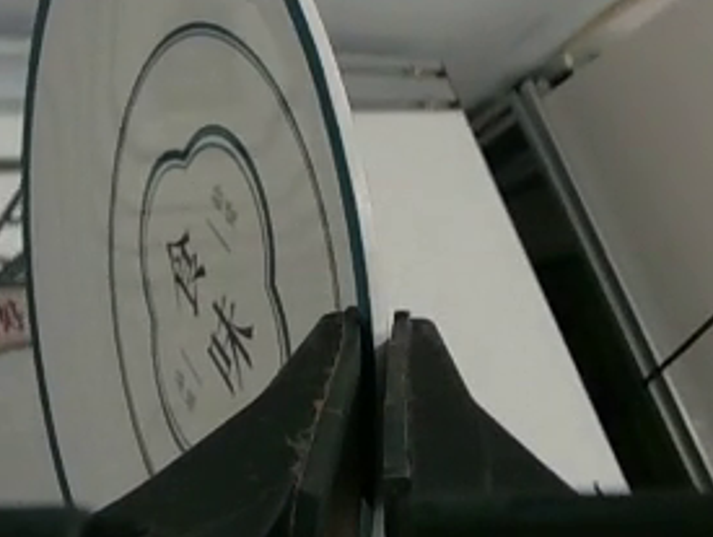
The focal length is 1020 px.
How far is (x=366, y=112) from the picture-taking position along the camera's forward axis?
28.60 inches

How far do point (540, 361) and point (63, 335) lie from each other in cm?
52.0

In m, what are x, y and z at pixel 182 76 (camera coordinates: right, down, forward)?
(-0.033, -0.036, 0.193)

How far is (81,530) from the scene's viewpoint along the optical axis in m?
0.038

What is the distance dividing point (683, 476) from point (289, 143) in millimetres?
838

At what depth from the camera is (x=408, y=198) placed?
2.337 feet

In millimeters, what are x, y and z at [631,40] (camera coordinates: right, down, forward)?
(257, -213, 925)

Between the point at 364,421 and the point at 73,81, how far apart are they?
12.9 cm

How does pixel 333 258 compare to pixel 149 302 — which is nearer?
pixel 333 258

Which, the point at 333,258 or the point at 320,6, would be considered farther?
the point at 320,6

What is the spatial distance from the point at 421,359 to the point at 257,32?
0.075 m

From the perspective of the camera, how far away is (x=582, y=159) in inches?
38.59

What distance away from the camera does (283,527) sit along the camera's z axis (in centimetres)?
7.5

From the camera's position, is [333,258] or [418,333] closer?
[418,333]

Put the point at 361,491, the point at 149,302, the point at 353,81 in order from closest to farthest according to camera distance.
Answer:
1. the point at 361,491
2. the point at 149,302
3. the point at 353,81

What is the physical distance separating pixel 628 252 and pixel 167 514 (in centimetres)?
91.7

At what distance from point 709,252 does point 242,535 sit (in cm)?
88.6

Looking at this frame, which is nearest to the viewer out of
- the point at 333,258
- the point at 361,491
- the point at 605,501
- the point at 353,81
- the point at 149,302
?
the point at 605,501

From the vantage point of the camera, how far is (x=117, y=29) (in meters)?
0.204

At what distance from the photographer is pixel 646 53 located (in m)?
0.916

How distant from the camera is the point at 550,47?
3.154 feet

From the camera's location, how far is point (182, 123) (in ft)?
0.644

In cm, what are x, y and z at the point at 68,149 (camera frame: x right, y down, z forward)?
(-6.4, -2.7, 23.1)
